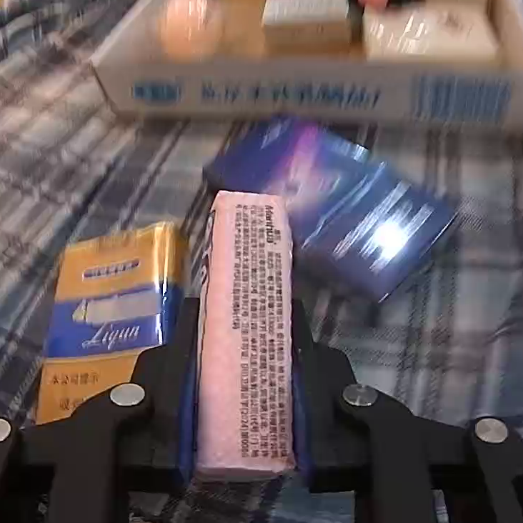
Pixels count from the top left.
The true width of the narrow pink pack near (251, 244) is 2.1 centimetres.
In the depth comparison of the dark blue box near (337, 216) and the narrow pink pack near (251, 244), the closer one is the narrow pink pack.
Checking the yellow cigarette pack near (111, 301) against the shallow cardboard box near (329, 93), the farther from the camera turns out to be the shallow cardboard box.
